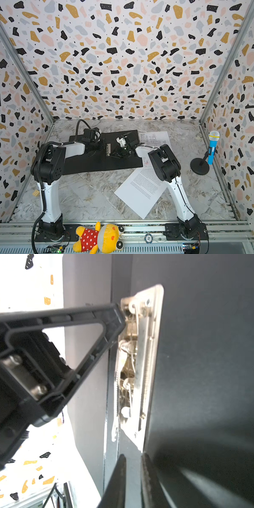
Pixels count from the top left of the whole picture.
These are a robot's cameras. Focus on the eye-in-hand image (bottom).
For this image, determine the depth of the silver metal spine clip at 137,364. Round it. Don't use digits. Eight centimetres
The thin flat folder at 241,364 and pixel 15,396: which one is nearer to the camera? The thin flat folder at 241,364
I'm trying to figure out if pixel 51,409 or pixel 48,488 is closer to the camera. Which? Pixel 51,409
I need the actual distance from pixel 21,287 to the silver metal spine clip at 137,364, not the on-screen one. Round it. Don't use digits. Fifty-one centimetres
Please tell me the depth of pixel 30,346 as seen from the camera. Round it. Don't use digits. Nine centimetres
Distance from camera: which is greater, pixel 224,366 or pixel 44,493? Pixel 44,493
Quick one: depth of pixel 21,287? Round it. Don't use digits. Forty-two centimetres
